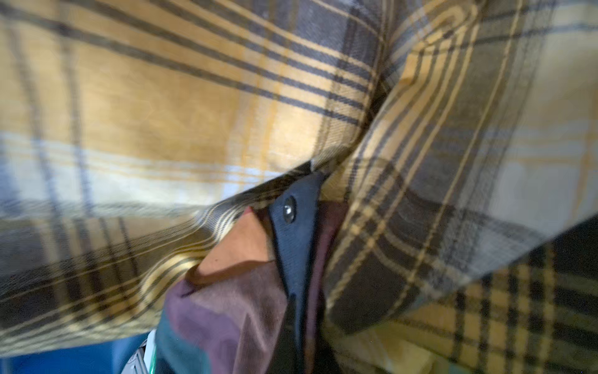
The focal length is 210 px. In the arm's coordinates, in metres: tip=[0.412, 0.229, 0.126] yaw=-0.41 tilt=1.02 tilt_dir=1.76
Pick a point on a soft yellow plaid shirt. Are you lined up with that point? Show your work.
Soft yellow plaid shirt: pixel (171, 107)
Where the gripper would land, going straight down: (301, 304)
Error right in the image ≈ -0.008 m
Error up in the image ≈ 0.068 m
Image right, in the arm's axes = (cos(yaw), sin(yaw)) = (cos(-0.41), sin(-0.41)) = (0.917, -0.399)
Image up, in the arm's axes = (-sin(yaw), cos(yaw)) = (0.399, 0.917)
Move = error right × image right + error up × image up = -0.008 × (0.917, -0.399) + 0.068 × (0.399, 0.917) = (0.020, 0.066) m
Goal = tip + move = (0.412, 0.229) + (0.020, 0.066) = (0.432, 0.295) m
Length of the move = √(0.020² + 0.066²) = 0.069 m
Lined up (within 0.02 m)? 0.069 ≥ 0.02, so no
